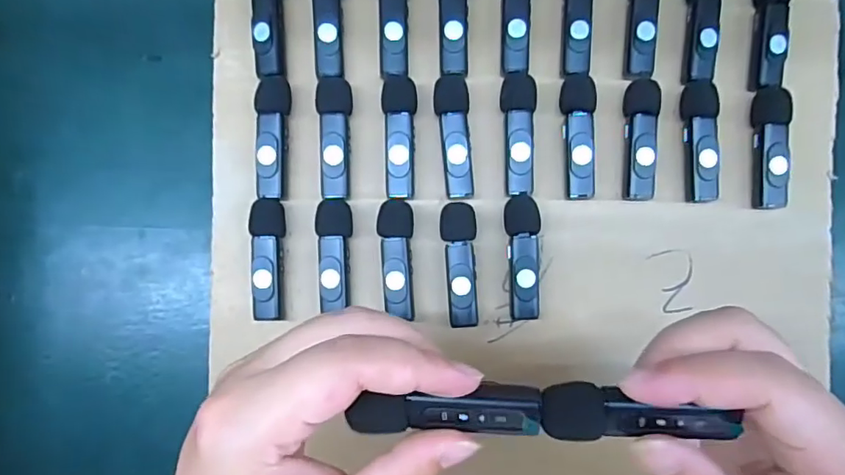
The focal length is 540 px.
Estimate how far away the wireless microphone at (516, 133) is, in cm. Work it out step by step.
Opposite edges: (518, 72), (518, 195)
Physical size parallel to the image plane ≈ 6.7 cm
Size in pixels = 195 - 72 = 123 px
Distance from the camera = focal length × physical size / size in pixels = 540 × 6.7 / 123 = 29.4 cm
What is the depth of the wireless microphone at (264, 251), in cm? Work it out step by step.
Opposite edges: (267, 198), (267, 320)
Physical size parallel to the image plane ≈ 6.6 cm
Size in pixels = 320 - 198 = 122 px
Distance from the camera = focal length × physical size / size in pixels = 540 × 6.6 / 122 = 29.2 cm
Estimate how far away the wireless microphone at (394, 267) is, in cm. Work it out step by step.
Opposite edges: (394, 198), (394, 316)
Physical size parallel to the image plane ≈ 6.4 cm
Size in pixels = 316 - 198 = 118 px
Distance from the camera = focal length × physical size / size in pixels = 540 × 6.4 / 118 = 29.3 cm
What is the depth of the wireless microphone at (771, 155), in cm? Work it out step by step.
Opposite edges: (771, 86), (771, 209)
Physical size parallel to the image plane ≈ 6.8 cm
Size in pixels = 209 - 86 = 123 px
Distance from the camera = focal length × physical size / size in pixels = 540 × 6.8 / 123 = 29.9 cm
